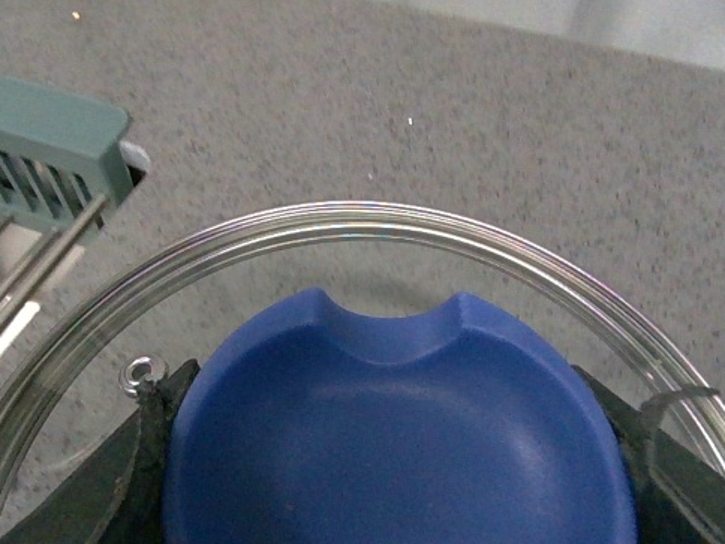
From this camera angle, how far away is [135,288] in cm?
13.9

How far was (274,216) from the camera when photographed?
15.4cm

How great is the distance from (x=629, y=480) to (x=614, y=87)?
0.978 feet

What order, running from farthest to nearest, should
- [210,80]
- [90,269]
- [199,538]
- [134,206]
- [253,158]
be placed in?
[210,80]
[253,158]
[134,206]
[90,269]
[199,538]

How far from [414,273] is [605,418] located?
0.164 meters

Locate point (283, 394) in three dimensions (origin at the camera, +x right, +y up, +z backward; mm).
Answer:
(-11, -18, -86)

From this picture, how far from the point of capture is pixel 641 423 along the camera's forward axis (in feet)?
0.279

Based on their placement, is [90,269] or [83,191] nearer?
[90,269]

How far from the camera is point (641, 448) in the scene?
80 millimetres

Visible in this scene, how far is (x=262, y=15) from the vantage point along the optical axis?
0.370 metres

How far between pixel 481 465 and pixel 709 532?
0.027 metres

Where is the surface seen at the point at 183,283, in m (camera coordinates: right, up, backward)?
(-0.044, -0.003, -0.146)

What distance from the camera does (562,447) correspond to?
8.2 centimetres

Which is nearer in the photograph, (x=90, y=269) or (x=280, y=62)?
(x=90, y=269)

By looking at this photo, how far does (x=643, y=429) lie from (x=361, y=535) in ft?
0.134

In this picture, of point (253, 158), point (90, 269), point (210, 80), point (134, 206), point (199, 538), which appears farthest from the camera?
point (210, 80)

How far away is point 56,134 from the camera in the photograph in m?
0.289

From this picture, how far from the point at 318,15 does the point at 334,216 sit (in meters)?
0.258

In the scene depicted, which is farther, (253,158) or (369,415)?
(253,158)

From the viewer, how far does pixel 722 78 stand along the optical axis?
0.338 metres

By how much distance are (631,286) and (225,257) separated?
172 millimetres

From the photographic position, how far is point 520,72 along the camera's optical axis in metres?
0.337

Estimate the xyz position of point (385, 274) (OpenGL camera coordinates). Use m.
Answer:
(0.009, -0.001, -0.245)
